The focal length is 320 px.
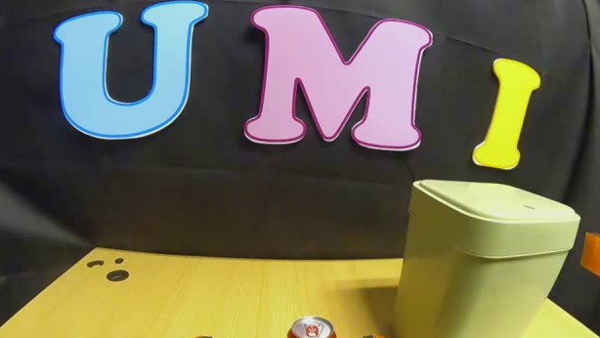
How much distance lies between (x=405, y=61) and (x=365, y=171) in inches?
11.03

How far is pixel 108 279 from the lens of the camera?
55.3 cm

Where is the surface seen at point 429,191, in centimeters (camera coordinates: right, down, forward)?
(17.0, 3.1, 38.6)

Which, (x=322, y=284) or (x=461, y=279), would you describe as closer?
(x=461, y=279)

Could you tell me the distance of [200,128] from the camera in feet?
1.97

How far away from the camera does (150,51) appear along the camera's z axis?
53.3 centimetres

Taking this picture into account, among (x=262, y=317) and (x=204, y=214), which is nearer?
(x=262, y=317)

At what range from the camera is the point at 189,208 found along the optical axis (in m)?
0.66

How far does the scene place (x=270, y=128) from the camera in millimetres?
610

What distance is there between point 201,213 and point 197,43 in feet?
1.35

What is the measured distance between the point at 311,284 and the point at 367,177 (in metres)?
0.29

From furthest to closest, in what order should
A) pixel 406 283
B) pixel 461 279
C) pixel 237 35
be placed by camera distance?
pixel 237 35
pixel 406 283
pixel 461 279

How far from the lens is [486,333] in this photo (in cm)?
30.8

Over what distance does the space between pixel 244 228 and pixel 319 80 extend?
395mm

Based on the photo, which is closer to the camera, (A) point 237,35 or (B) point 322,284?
(A) point 237,35

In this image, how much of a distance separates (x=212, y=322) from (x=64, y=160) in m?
0.52

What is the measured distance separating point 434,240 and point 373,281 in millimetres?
340

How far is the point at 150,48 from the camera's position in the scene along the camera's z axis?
532 millimetres

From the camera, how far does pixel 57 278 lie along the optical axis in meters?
0.51

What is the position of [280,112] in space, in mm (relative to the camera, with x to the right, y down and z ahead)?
(-36, -125, 603)

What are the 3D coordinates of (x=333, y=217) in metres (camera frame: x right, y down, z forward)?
(0.076, 0.121, 0.686)

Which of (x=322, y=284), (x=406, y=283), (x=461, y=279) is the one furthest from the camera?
(x=322, y=284)

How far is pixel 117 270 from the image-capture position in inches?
23.68
